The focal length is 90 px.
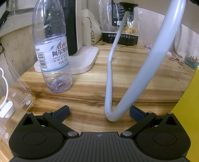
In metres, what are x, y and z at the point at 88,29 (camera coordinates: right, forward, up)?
(-0.046, 0.366, 0.249)

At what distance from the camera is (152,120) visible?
7.7 cm

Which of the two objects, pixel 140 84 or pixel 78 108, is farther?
pixel 78 108

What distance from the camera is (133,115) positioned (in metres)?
0.119

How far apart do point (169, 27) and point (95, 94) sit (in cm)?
17.1

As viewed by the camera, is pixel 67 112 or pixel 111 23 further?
pixel 111 23

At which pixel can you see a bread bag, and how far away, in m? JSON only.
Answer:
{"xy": [92, 28], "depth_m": 0.396}

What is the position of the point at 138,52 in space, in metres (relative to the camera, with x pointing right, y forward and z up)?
(0.193, 0.411, 0.156)

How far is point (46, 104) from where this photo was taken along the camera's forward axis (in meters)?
0.166

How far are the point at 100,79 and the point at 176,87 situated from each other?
0.753 ft

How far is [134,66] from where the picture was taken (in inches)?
11.57

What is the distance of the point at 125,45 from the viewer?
1.648ft

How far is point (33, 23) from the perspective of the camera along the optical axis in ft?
0.323

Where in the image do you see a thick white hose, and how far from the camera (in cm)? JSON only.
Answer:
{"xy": [149, 67], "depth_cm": 6.3}

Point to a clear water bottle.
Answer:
(53,53)

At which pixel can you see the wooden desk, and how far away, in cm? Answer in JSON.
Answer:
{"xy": [162, 83], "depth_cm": 22.3}

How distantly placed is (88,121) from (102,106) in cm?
4.0

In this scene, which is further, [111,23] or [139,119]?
[111,23]

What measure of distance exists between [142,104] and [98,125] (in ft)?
0.320

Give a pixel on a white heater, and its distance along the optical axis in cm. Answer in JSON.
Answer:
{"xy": [74, 37], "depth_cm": 24.6}

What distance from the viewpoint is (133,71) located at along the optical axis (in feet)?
0.870

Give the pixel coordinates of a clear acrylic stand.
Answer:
(13,92)

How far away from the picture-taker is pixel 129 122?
14.0cm
